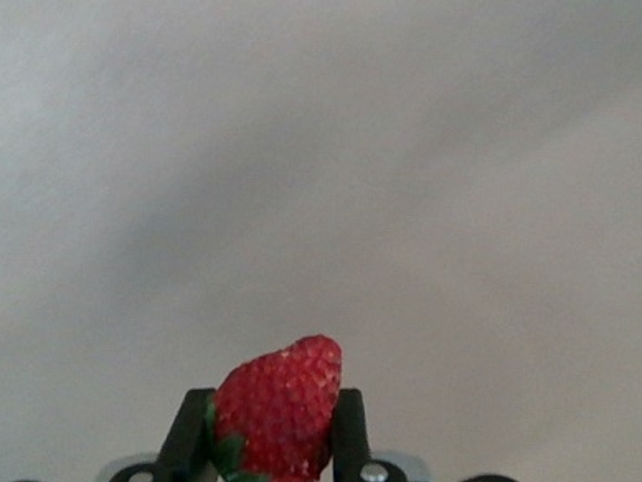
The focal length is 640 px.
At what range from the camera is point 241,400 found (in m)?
0.145

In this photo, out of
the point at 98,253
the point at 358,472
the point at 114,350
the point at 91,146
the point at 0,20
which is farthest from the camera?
the point at 114,350

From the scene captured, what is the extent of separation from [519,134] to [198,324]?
0.542 feet

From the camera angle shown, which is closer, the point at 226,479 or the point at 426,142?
the point at 226,479

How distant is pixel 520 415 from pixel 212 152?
19.6 cm

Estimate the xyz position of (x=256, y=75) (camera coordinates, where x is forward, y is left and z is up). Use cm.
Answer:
(24.3, 2.5, 6.4)

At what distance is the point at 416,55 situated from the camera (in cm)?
23.8

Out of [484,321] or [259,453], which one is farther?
[484,321]

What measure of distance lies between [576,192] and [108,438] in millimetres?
259

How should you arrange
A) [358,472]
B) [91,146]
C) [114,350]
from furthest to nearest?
1. [114,350]
2. [91,146]
3. [358,472]

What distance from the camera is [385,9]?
9.04 inches

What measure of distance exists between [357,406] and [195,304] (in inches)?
6.25

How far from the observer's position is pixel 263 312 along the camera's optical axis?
29.6cm

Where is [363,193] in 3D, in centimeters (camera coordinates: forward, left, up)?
(26.6, -1.8, 2.0)

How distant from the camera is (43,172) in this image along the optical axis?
0.872ft

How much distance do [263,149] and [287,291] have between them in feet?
0.224

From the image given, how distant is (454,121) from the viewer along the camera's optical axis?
0.249 m

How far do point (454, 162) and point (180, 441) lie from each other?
0.165m

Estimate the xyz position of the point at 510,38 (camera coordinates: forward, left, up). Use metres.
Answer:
(0.234, -0.071, 0.076)

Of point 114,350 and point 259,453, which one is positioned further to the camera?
point 114,350

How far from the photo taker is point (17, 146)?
26.0 cm

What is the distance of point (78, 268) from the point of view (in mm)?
288

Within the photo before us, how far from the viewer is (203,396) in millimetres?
156
